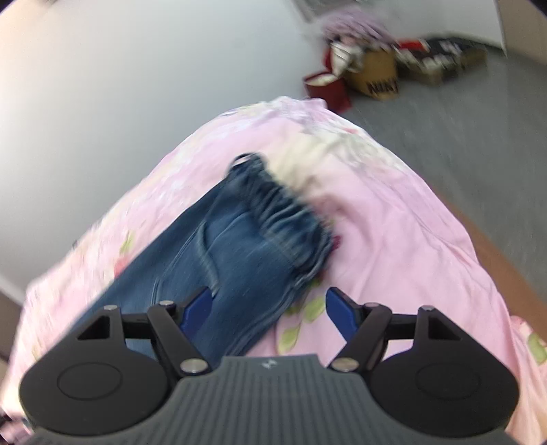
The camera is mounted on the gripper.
1. What's the camera depth reading for the surface at (x=289, y=133)?
a: 37cm b: 19cm c: 10cm
a: 37cm
2. Can you see whether the surface at (x=266, y=89) or the surface at (x=182, y=30) is farther from the camera?
a: the surface at (x=182, y=30) b: the surface at (x=266, y=89)
b: the surface at (x=266, y=89)
3. Now determine: the surface at (x=271, y=337) or the surface at (x=422, y=75), which is farther from the camera?
a: the surface at (x=271, y=337) b: the surface at (x=422, y=75)
b: the surface at (x=422, y=75)
4. How much distance separates the camera from the surface at (x=152, y=192)?
a: 53cm b: 100cm
a: 53cm
5. Along the viewing direction, how far away is the surface at (x=356, y=56)?
a: 132cm b: 283cm
a: 132cm
6. how far between the surface at (x=182, y=30) and the surface at (x=356, y=56)
a: 476cm b: 980cm c: 112cm d: 231cm
c: 112cm
7. Give an estimate of the distance between the surface at (x=422, y=75) and the surface at (x=266, y=89).
a: 242cm b: 115cm
b: 115cm
